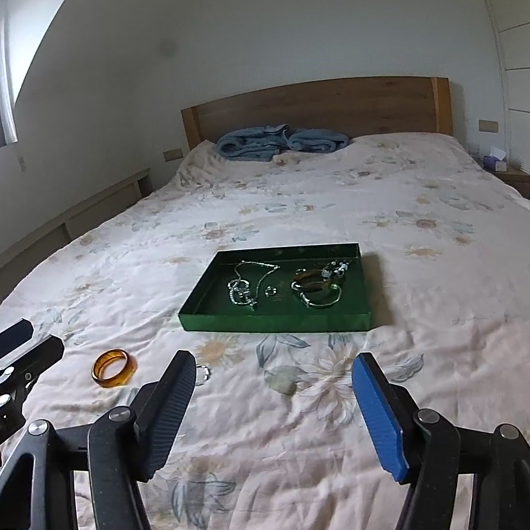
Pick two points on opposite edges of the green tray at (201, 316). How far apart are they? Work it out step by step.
Physical size ≈ 31.1 cm
Opposite edges: (191, 292), (364, 287)
Apparent size = √((364 - 191)² + (292 - 287)²) = 173 px
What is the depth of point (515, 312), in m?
0.354
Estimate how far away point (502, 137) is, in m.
1.477
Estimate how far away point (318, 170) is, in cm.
132.1
